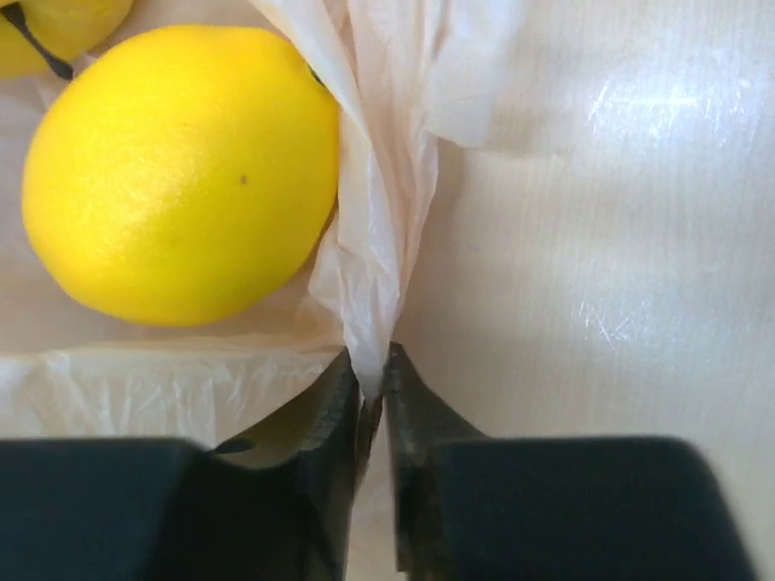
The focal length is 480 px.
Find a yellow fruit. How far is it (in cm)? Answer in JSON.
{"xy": [178, 194], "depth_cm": 10.1}
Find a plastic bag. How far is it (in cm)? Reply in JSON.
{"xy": [413, 69], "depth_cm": 12.8}
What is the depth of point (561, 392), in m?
0.150
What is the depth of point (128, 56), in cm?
10.4
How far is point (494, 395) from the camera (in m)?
0.156
